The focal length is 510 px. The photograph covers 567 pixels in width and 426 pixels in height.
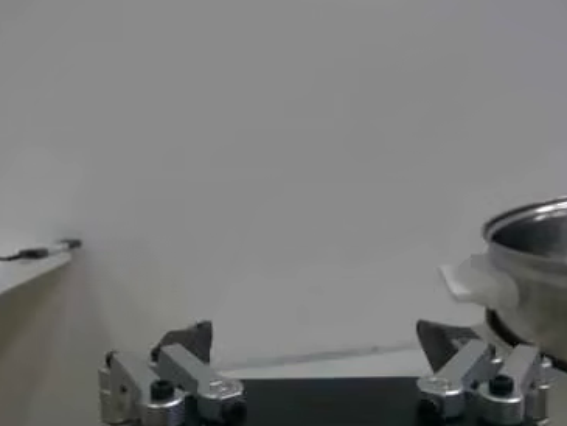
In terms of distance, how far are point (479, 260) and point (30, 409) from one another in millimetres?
733

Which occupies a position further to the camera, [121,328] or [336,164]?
[121,328]

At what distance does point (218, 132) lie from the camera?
717mm

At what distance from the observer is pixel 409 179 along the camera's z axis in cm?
70.4

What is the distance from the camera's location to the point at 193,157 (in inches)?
28.55

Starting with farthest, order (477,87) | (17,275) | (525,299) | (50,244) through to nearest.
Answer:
(50,244) > (477,87) > (17,275) > (525,299)

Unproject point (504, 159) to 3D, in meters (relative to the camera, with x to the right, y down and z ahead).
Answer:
(0.300, -0.073, 0.689)

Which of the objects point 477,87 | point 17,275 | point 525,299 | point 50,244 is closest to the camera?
point 525,299

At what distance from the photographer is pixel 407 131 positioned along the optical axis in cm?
69.5

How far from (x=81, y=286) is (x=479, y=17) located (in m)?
0.678

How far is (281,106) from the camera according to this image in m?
0.705

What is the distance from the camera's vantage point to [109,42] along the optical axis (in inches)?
28.05

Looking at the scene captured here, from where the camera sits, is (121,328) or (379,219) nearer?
(379,219)

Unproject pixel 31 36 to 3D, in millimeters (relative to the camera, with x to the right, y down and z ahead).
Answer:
(-357, -249, 721)

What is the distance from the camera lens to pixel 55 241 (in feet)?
2.479

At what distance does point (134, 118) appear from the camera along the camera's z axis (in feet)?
2.376

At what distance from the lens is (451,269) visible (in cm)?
40.7

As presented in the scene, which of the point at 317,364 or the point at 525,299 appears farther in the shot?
the point at 317,364

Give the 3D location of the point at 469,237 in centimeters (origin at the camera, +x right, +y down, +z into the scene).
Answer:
(26.0, 3.4, 70.8)

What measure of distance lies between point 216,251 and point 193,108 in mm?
205

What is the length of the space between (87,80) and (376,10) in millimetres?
413

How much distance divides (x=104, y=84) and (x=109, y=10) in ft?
0.334

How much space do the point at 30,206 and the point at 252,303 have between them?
359mm
